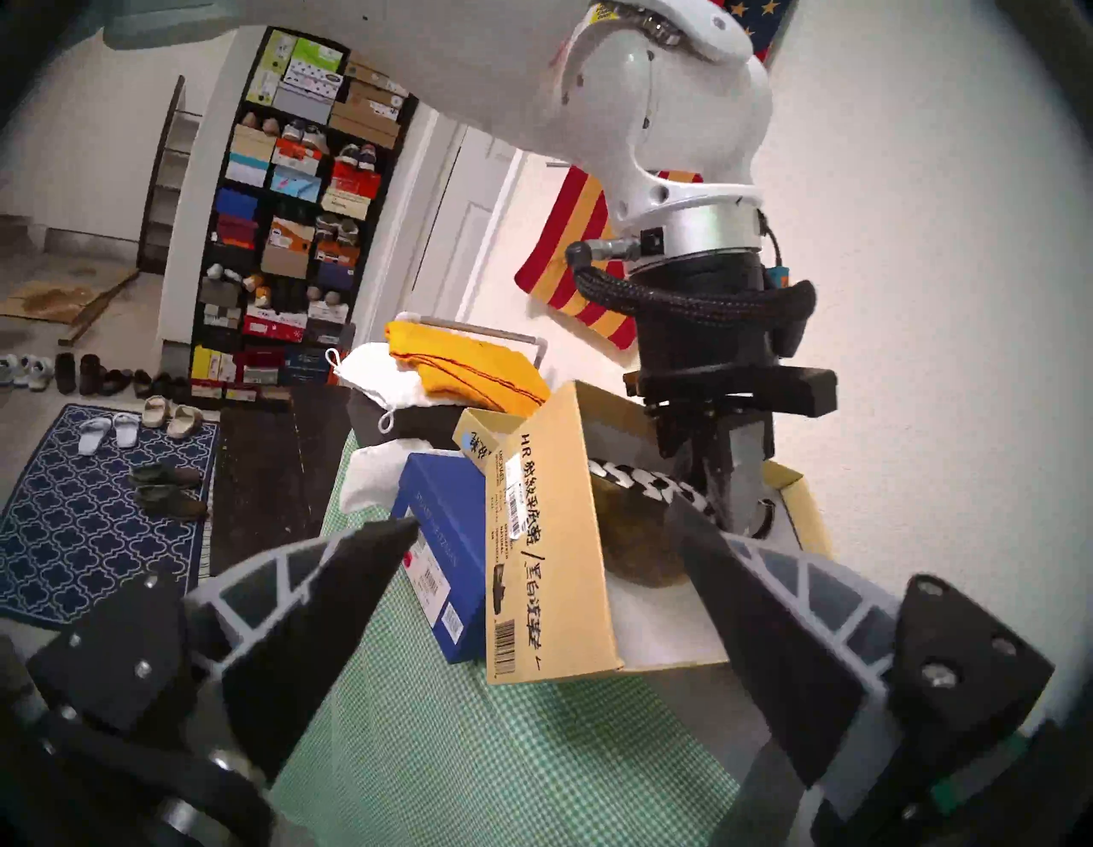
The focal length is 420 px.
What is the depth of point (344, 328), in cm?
207.1
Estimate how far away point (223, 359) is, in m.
1.83
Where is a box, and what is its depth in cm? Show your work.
Pixel: (442, 489)
Opposite edges: (438, 455), (438, 645)
Span in the image = 645 - 455 = 190 px
True span: about 16.6 cm
Distance from the camera = focal length * true span / span in the image = 420 * 16.6 / 190 = 36.7 cm
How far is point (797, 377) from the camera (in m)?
0.18
